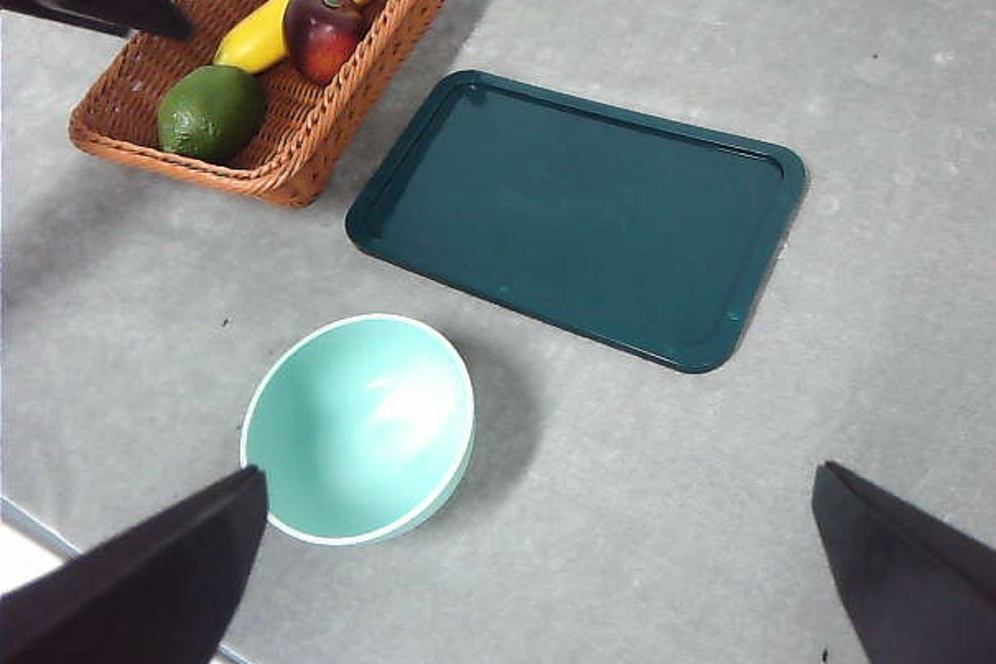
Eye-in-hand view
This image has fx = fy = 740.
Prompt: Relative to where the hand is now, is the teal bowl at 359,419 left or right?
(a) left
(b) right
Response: a

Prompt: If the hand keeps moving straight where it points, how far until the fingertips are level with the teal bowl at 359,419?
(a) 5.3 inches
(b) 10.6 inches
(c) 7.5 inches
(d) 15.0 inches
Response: b

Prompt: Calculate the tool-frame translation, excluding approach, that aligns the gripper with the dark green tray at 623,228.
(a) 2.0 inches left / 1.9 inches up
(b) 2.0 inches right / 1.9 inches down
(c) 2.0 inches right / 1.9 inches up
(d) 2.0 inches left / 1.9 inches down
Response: b

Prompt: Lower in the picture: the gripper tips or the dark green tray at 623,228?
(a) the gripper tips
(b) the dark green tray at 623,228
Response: a

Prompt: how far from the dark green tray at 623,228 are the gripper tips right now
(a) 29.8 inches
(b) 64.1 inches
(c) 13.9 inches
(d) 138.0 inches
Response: c

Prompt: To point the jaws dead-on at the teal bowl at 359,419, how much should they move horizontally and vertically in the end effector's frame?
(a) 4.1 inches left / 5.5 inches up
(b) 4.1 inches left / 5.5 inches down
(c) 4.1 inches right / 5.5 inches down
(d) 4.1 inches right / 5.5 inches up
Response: b

